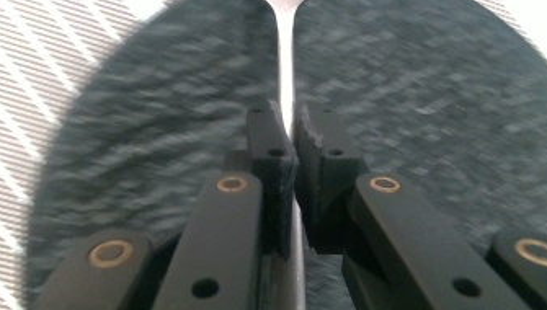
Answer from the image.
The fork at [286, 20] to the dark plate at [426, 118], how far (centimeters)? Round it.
7 centimeters.
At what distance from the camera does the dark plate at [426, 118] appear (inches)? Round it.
6 inches.
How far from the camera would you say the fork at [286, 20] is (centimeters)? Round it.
11 centimeters.
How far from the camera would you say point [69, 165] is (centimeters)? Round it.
11 centimeters.
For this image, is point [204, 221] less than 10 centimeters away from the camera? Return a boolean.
True
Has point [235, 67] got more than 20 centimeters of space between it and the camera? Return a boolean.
False
